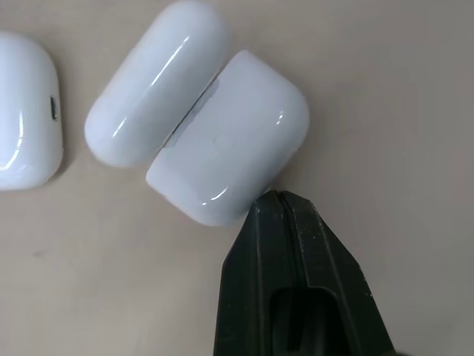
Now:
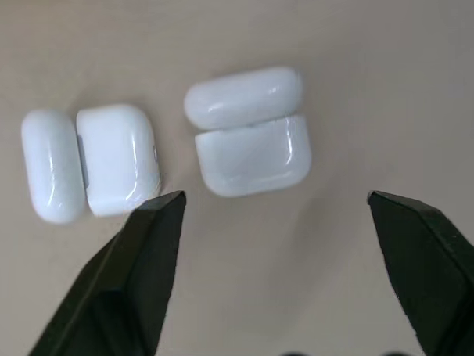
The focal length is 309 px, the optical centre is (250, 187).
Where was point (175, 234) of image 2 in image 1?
on the gripper
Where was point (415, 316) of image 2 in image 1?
on the gripper
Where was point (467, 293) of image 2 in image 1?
on the gripper
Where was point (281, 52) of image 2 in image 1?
out of view
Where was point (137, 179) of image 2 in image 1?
[17, 142]
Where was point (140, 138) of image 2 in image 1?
[28, 83]
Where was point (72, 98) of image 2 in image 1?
out of view
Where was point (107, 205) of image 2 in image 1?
out of view
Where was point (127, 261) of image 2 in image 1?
on the gripper
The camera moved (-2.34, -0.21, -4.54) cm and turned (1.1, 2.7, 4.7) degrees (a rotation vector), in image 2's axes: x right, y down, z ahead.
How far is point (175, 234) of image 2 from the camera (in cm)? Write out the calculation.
Same point in image 1: it moves with the camera, so can't triangulate
Depth by eye ≈ 9.4 cm
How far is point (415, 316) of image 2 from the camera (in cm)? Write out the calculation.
Same point in image 1: it moves with the camera, so can't triangulate
Depth by eye ≈ 7.6 cm
